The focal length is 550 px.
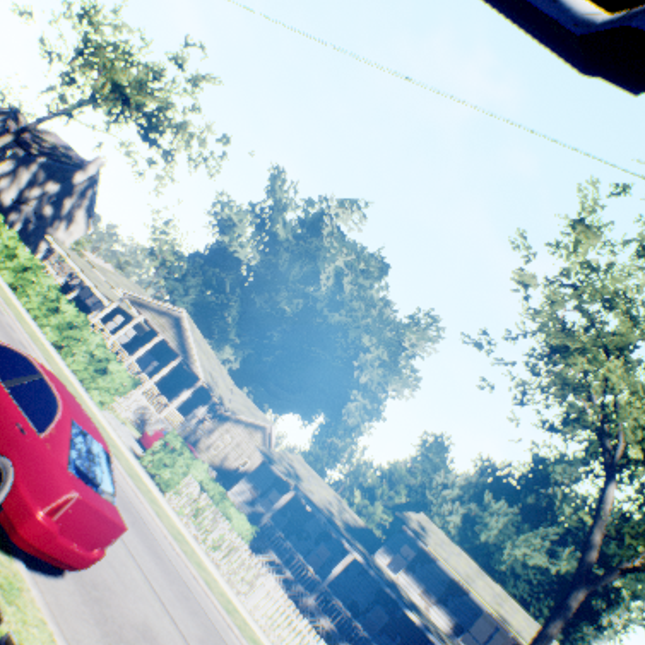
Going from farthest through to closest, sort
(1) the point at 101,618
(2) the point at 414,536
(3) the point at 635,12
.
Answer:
(2) the point at 414,536
(1) the point at 101,618
(3) the point at 635,12

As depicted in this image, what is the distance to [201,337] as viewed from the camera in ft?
128

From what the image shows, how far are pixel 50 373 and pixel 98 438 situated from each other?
48.1 inches

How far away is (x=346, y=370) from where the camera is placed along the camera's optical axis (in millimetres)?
67612

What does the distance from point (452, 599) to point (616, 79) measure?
3554 centimetres

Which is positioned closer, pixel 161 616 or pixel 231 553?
pixel 161 616

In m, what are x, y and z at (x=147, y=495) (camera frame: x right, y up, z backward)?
(-5.56, -5.54, -17.41)

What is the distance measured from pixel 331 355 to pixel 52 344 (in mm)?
44878

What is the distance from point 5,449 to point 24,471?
18.1 inches

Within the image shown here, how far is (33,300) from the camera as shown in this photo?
2690 cm

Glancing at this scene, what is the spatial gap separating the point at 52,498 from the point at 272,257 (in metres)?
69.4

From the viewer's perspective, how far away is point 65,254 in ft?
141

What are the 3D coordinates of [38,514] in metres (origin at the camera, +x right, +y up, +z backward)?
(-3.35, -2.27, -6.46)

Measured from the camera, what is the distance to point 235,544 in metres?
18.5

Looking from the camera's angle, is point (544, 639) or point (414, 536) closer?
point (544, 639)

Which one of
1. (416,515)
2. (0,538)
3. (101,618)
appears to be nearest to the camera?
(0,538)

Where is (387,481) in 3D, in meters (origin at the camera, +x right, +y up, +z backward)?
(6.28, -15.46, -52.51)

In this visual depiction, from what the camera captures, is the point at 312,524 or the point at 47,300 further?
the point at 312,524

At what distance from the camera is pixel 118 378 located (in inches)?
916

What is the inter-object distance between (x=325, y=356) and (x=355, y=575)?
3836 cm

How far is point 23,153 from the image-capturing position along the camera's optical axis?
5186 centimetres

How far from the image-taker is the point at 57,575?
7.74 m

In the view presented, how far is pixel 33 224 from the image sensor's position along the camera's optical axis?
55197 millimetres
